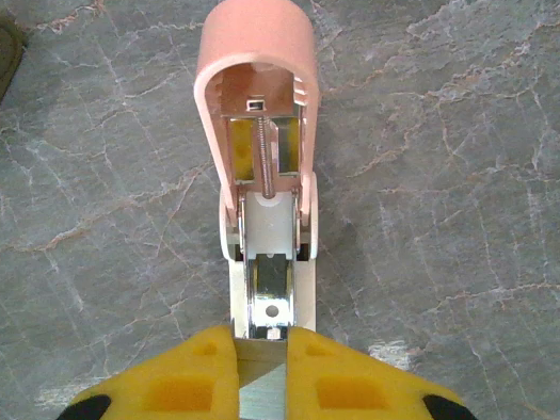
Comparing the spot at (120, 135) and the tiny pale pink-and-white mini stapler at (255, 79), the more distant object is the spot at (120, 135).
From the camera's viewpoint, the farther of the spot at (480, 29) and the spot at (1, 412) is the spot at (1, 412).
The photo places the spot at (335, 138) at a depth of 135mm.
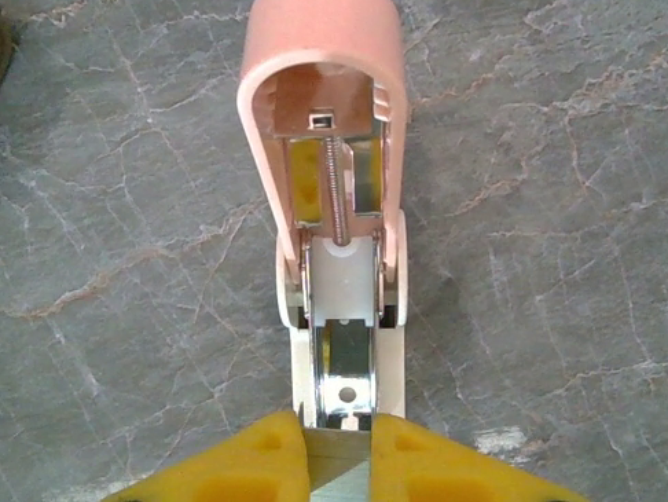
Comparing the stapler at (325, 81) and the spot at (254, 374), the more distant object is the spot at (254, 374).
From the camera's viewpoint, the farther of the spot at (39, 178) and the spot at (381, 278) is the spot at (39, 178).
The photo places the spot at (57, 274) at a depth of 141mm.
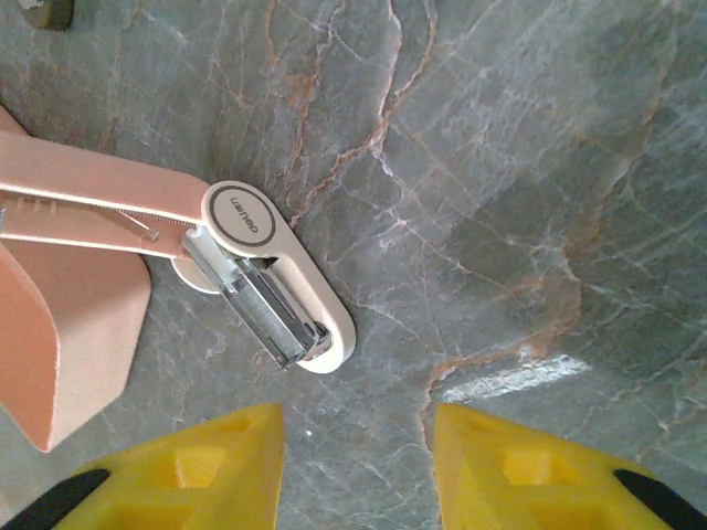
Comparing the grey marbled table at (530, 165) and the spot at (316, 148), the more distant object is the spot at (316, 148).
From the camera's viewpoint, the farther of the spot at (334, 464) and the spot at (38, 123) is the spot at (38, 123).
The photo places the spot at (3, 266) at a depth of 271mm.
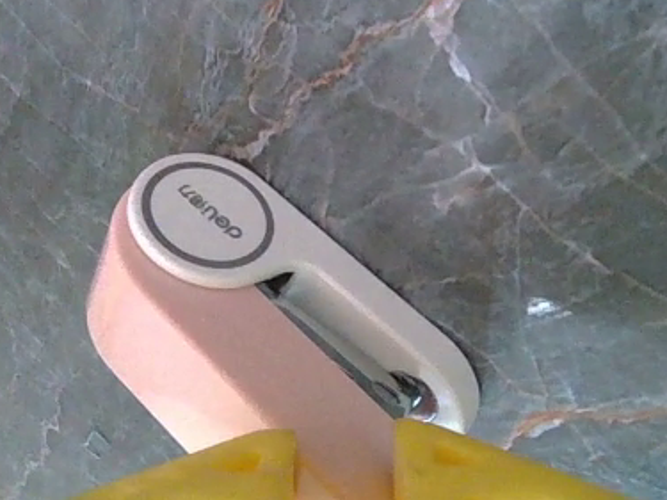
The photo places the stapler at (233, 322) at a depth of 101mm.
